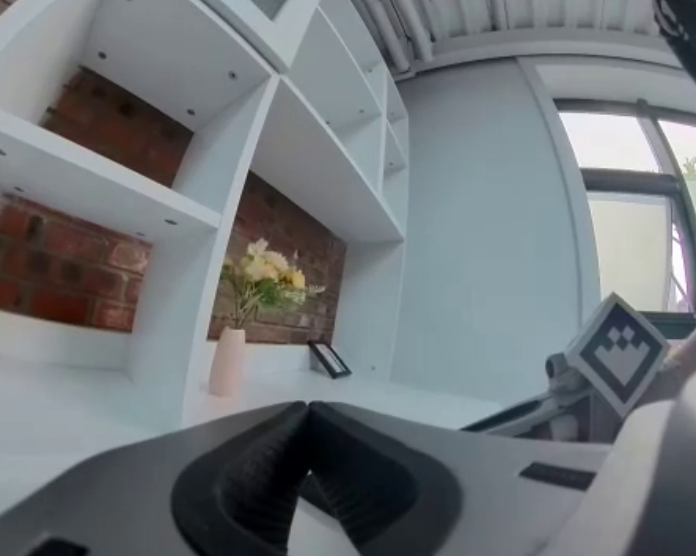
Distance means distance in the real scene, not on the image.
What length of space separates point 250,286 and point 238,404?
212 millimetres

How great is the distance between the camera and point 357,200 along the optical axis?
627mm

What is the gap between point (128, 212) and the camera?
0.18m

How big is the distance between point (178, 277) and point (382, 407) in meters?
0.48

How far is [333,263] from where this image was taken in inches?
40.92

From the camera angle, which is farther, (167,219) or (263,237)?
(263,237)

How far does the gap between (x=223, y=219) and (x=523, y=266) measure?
43.84 inches

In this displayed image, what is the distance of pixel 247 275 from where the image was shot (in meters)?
0.41

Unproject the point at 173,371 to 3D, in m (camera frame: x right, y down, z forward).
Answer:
(-0.179, 0.099, 0.196)

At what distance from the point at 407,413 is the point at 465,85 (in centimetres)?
179.6

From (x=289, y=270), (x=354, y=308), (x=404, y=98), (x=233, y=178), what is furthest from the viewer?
(x=404, y=98)

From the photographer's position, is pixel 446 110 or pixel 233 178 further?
pixel 446 110

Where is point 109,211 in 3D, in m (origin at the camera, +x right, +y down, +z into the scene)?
(-0.265, -0.079, 0.182)

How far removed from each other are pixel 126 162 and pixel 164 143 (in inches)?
3.81

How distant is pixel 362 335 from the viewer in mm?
846

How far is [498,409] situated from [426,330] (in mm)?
453

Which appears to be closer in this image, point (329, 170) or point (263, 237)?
point (329, 170)

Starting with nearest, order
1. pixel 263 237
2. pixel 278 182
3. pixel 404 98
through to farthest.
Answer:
pixel 278 182, pixel 263 237, pixel 404 98

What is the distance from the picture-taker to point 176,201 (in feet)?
0.56

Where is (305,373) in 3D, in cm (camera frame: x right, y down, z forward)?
(-12.3, 29.0, 67.9)

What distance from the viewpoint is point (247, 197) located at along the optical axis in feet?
1.96

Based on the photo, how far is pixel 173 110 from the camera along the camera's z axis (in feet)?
0.98

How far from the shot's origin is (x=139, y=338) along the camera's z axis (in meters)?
0.26
